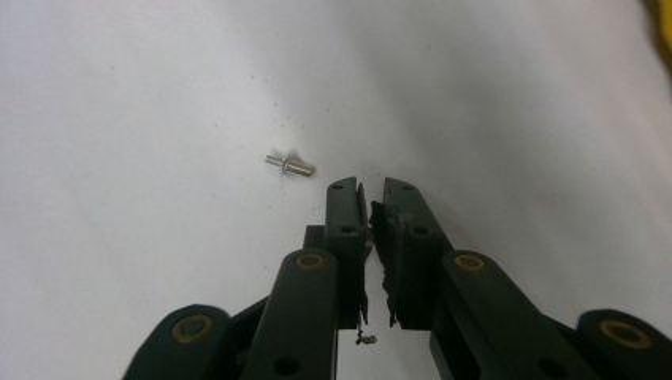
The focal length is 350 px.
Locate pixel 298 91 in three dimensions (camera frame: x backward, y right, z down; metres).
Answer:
(-0.131, -0.014, -0.038)

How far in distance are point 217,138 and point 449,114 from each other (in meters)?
0.09

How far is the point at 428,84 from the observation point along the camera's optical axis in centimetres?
13.1

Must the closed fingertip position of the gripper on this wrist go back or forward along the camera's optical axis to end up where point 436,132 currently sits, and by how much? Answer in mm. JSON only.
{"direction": "forward", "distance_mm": 19}

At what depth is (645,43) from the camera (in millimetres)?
129

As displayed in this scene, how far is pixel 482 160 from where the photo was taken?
5.17 inches

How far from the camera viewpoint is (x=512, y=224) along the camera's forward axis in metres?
0.13

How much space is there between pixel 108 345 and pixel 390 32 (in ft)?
0.54

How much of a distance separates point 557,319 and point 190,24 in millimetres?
181

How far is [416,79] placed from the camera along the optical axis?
13.1 centimetres

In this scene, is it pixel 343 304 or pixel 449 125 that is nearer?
pixel 343 304

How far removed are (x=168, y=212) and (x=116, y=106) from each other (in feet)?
0.15

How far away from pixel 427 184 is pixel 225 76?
0.09m

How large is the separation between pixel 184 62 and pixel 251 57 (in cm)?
2.6

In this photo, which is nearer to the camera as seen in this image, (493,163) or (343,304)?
(343,304)

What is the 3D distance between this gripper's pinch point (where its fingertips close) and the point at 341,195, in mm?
22

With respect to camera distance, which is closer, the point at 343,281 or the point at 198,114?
the point at 343,281

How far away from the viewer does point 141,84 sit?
0.13 m

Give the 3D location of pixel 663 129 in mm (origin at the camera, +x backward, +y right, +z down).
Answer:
(-130, 124, -23)

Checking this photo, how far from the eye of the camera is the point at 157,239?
13.3 cm

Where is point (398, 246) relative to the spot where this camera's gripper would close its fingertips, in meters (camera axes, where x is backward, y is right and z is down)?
(0.035, 0.005, 0.006)

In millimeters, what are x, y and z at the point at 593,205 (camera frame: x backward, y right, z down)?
(-131, 99, 6)

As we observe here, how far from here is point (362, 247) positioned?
0.249 feet

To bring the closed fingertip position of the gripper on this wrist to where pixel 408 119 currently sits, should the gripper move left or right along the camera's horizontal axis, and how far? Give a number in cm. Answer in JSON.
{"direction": "right", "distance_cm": 1.9}

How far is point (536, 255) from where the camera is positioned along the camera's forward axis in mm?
132
